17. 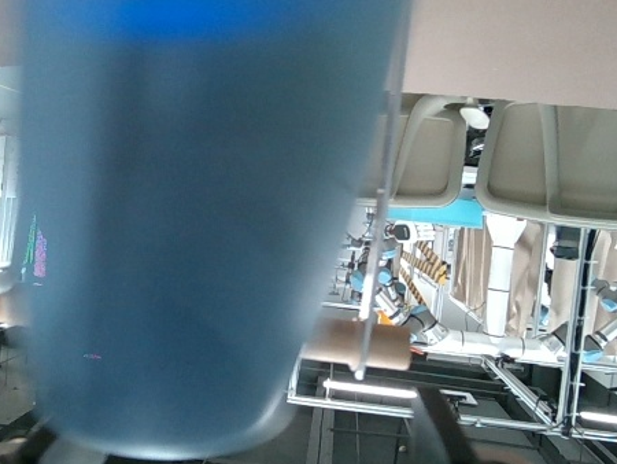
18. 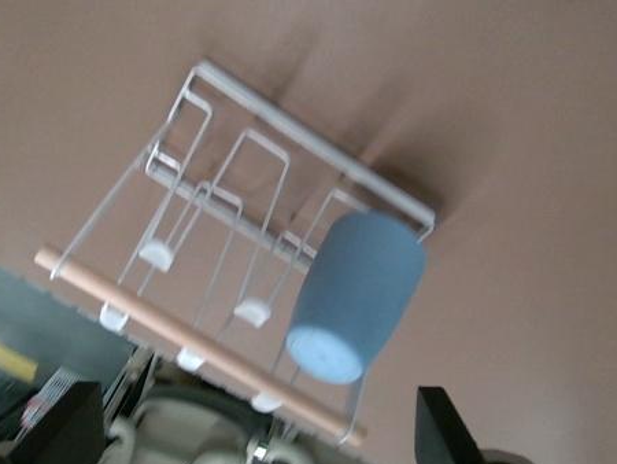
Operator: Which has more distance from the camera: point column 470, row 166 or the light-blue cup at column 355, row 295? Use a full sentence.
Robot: Of the light-blue cup at column 355, row 295 and point column 470, row 166, the more remote from the camera is point column 470, row 166.
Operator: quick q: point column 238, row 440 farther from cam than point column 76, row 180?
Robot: yes
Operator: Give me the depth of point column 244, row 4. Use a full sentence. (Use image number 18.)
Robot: The picture puts point column 244, row 4 at a depth of 35.6 centimeters.
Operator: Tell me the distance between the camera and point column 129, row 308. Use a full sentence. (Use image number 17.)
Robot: The distance from the camera to point column 129, row 308 is 9.2 centimeters.
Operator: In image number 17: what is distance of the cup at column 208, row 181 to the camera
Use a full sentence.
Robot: The camera depth at the cup at column 208, row 181 is 8.7 centimeters.
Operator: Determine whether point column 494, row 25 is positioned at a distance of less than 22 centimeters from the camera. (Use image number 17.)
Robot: no
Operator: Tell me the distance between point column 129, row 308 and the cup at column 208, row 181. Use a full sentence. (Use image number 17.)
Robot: The real-world distance between point column 129, row 308 and the cup at column 208, row 181 is approximately 2.6 centimeters.
